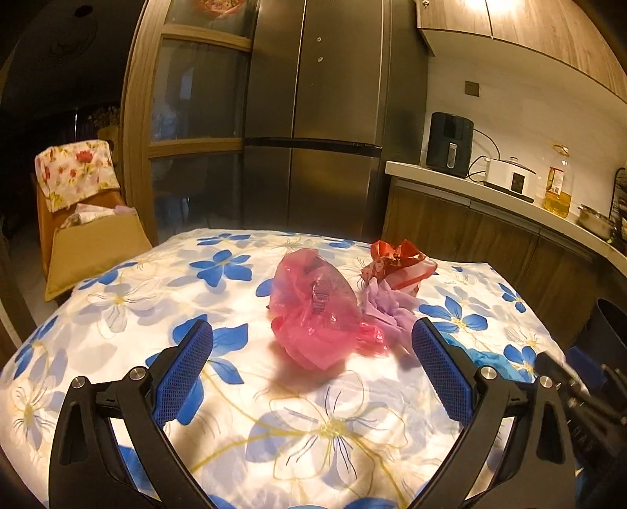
### Which one is closer up, the table @ (118,298) or point (295,53)?
table @ (118,298)

### Which one is closer up, the pink bag @ (314,309) or point (246,180)?
pink bag @ (314,309)

### Which one is closer up, point (263,269) or point (236,175)?
point (263,269)

### Which one is closer up, point (283,240) or point (296,431)?
point (296,431)

